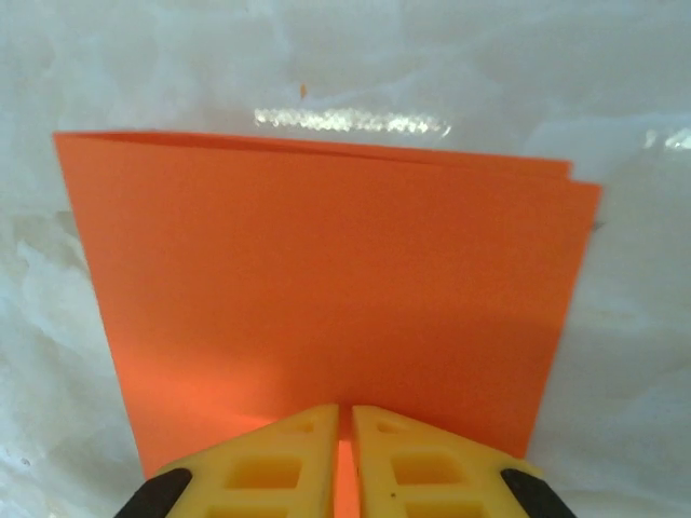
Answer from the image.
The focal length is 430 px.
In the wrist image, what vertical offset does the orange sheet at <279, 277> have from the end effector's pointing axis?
up 33 mm
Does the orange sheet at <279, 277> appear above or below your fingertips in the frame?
above
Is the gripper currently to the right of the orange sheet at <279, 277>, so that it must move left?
yes
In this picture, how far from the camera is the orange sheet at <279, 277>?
84 mm
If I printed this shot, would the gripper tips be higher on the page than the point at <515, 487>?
yes
